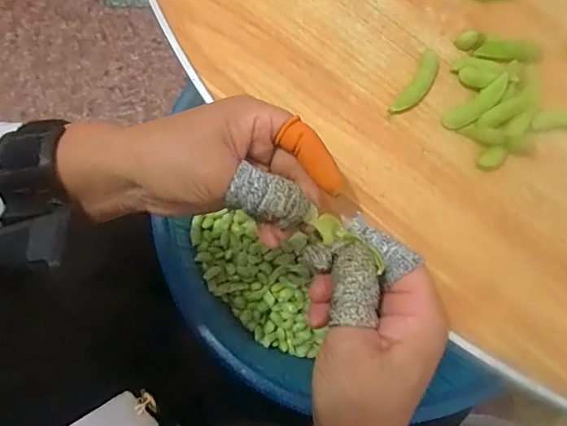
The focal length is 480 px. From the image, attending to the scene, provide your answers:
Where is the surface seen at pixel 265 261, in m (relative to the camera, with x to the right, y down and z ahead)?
(-0.017, 0.049, 0.501)

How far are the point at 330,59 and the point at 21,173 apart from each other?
7.92 inches

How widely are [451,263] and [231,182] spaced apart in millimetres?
151

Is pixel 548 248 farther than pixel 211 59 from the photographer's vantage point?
No

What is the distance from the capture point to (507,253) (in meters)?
0.300

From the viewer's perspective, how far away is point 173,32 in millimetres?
338

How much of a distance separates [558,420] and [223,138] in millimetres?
1041

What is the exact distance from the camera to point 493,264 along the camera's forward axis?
0.982ft

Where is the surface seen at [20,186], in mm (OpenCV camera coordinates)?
(-137, -14, 268)

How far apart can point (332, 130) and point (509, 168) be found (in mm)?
121

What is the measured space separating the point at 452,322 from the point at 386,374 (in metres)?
0.091

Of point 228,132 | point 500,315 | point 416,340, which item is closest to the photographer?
point 416,340

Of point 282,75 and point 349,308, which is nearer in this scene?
point 349,308

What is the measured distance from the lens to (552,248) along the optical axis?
0.981ft

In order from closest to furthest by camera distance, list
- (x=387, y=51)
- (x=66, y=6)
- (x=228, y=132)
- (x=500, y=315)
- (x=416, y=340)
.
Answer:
(x=416, y=340) < (x=228, y=132) < (x=500, y=315) < (x=387, y=51) < (x=66, y=6)

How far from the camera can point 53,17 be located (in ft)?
4.057

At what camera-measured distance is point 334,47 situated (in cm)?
33.4

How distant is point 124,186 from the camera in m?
0.268

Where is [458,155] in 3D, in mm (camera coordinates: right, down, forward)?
(118, -39, 312)

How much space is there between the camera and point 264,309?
1.640ft

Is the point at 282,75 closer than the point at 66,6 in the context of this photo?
Yes

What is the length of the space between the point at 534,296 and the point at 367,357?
14.0 centimetres

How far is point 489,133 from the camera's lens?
30.4cm
